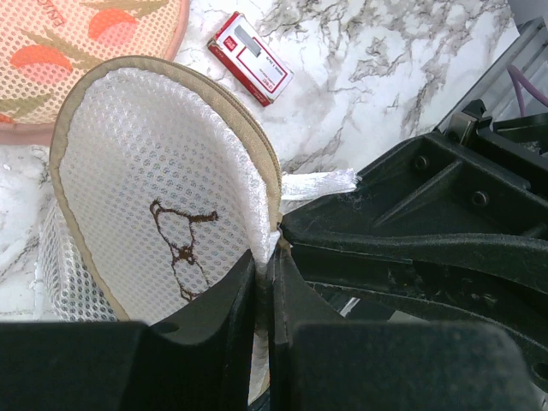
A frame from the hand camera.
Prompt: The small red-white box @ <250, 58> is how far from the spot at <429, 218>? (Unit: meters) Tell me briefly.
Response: Close to 0.227 metres.

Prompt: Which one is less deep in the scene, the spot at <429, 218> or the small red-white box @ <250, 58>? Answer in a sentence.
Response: The spot at <429, 218> sits closer.

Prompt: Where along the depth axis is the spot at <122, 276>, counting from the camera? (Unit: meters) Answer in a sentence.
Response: It's roughly 0.197 metres from the lens.

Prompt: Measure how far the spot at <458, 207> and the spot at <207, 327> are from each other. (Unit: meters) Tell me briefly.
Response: Best guess: 0.120 metres.

